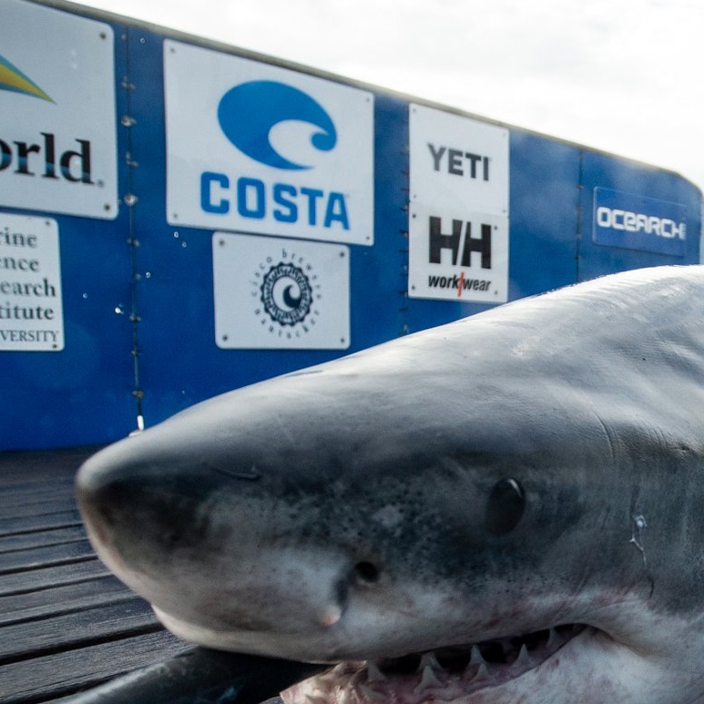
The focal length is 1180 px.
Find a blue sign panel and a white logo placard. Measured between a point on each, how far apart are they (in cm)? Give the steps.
Blue sign panel: pixel (639, 223), depth ≈ 457.5 cm
White logo placard: pixel (266, 148), depth ≈ 325.8 cm
Gap in the image plane ≈ 120.8 cm
Depth gap = 457.5 - 325.8 = 131.7 cm
Total distance = √(gap in the image plane² + depth gap²) = √(120.8² + 131.7²) = 178.7 cm
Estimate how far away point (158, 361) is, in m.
3.092
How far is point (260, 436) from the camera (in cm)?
105.5
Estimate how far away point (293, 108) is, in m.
3.339
